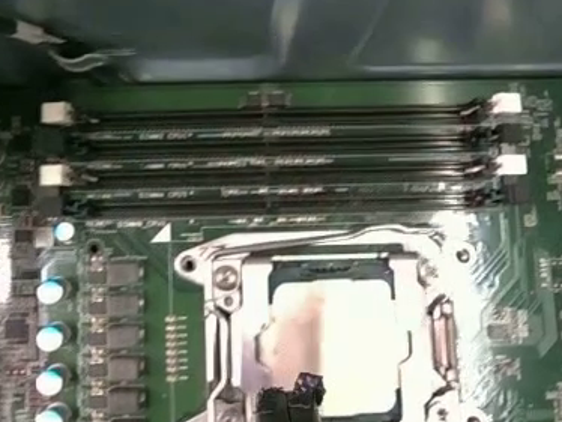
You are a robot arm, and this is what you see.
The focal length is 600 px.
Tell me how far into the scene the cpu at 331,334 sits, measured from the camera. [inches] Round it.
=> 8
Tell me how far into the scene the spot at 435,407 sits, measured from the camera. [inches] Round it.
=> 8
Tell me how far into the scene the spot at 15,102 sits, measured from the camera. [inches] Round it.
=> 8
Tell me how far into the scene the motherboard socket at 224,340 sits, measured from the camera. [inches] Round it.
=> 8
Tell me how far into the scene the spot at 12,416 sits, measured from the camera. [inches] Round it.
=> 8
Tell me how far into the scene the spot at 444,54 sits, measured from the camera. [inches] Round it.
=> 8
